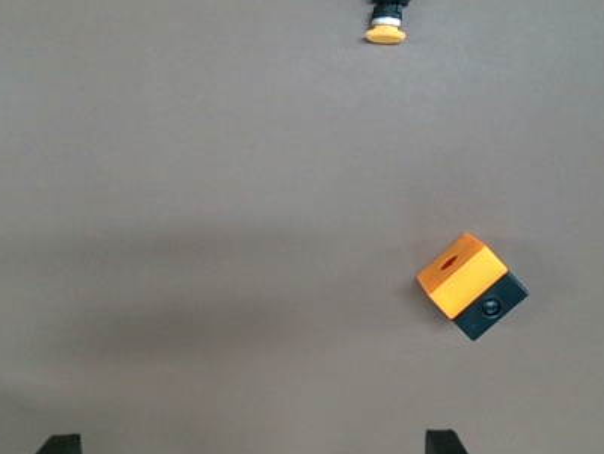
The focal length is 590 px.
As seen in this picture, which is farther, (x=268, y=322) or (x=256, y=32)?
(x=268, y=322)

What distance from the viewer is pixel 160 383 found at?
2.155 ft

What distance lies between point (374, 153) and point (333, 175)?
48 mm

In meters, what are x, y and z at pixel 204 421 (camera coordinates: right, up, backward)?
(-0.112, -0.223, -0.664)

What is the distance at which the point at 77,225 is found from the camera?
62.8 centimetres

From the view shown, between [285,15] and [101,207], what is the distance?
278mm

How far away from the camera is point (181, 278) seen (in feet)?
2.083

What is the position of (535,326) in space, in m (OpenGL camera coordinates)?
(0.253, -0.108, -0.634)

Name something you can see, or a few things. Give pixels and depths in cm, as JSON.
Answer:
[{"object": "orange block", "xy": [470, 285], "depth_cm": 55.3}, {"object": "button", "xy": [389, 0], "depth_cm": 56.2}]

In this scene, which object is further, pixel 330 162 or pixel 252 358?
pixel 252 358

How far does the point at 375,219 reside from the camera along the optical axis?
61.8 centimetres

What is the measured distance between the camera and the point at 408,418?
0.656 meters

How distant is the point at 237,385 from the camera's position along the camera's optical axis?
65.5cm

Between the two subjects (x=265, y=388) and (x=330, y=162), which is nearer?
(x=330, y=162)

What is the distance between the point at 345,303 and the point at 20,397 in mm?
391

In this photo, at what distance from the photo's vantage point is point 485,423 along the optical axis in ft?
2.148

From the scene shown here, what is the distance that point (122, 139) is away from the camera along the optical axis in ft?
2.002

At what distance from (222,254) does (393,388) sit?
24.2cm
